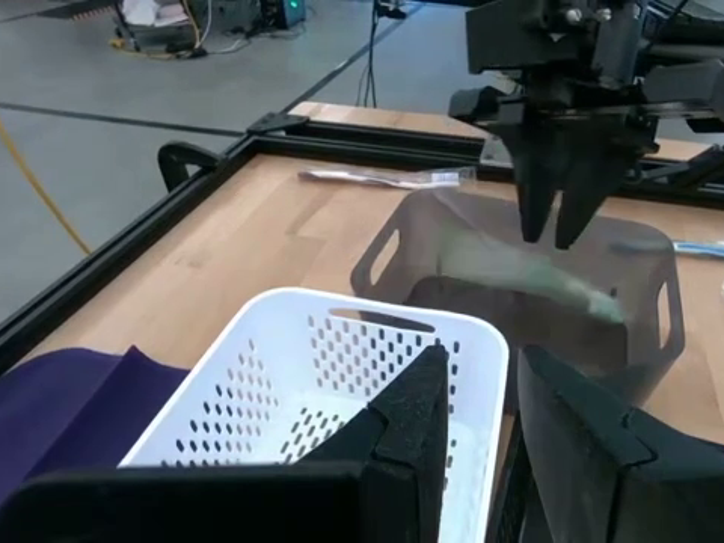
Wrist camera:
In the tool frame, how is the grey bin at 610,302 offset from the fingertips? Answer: right: 0.127 meters, down: 0.094 meters and forward: 0.256 meters
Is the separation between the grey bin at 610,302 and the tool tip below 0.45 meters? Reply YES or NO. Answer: YES
